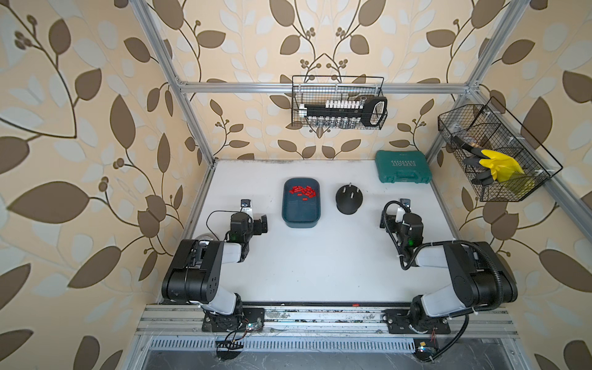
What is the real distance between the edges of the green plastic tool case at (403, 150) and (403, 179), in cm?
16.4
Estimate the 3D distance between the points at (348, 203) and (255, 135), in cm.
57.2
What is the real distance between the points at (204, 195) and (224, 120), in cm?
37.4
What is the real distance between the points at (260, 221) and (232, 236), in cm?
13.8
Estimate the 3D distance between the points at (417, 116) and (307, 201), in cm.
65.2
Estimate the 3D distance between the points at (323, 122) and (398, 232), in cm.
50.0
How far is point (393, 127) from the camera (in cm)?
110.5
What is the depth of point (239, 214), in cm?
77.4
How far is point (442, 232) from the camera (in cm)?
96.7
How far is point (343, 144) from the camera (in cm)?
118.6
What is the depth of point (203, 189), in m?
1.170
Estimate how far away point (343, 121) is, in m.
0.888
